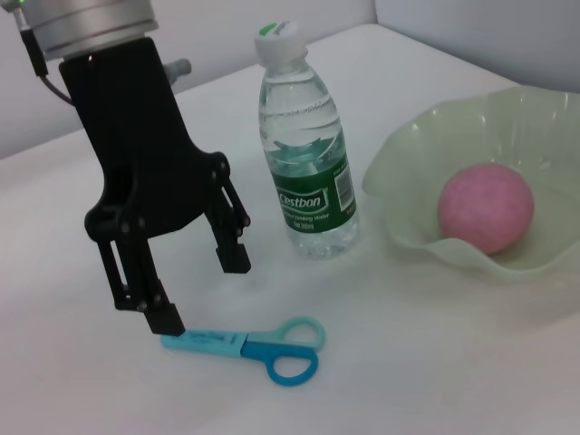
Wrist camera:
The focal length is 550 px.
Query: Need the closer of the point at (314, 188) and the point at (43, 94) to the camera. Reply in plain English.
Result: When the point at (314, 188) and the point at (43, 94) are compared by distance to the camera, the closer is the point at (314, 188).
Query: Say the depth of the point at (411, 410). Reply in plain English.
Result: The camera depth at the point at (411, 410) is 32 cm.
Query: Guess how far the point at (178, 222) is from the lens. Reply in plain English.
Result: Along the camera's viewing axis, the point at (178, 222) is 31 cm out.
Query: What's the camera's distance to the point at (115, 420)? Reply in plain English.
Result: In this image, the depth of the point at (115, 420) is roughly 36 cm.
Query: What depth does the camera see the point at (62, 221) at? Reply in plain English.
Result: From the viewpoint of this photo, the point at (62, 221) is 58 cm away.
Query: Please report the distance between the lens and the point at (433, 315). Reply in plain English.
Result: The estimated depth of the point at (433, 315) from the camera is 37 cm.
Query: How far off is the point at (433, 315) from the point at (314, 188)? Reply in plain English.
Result: A string stretched from the point at (314, 188) to the point at (433, 315) would measure 12 cm.
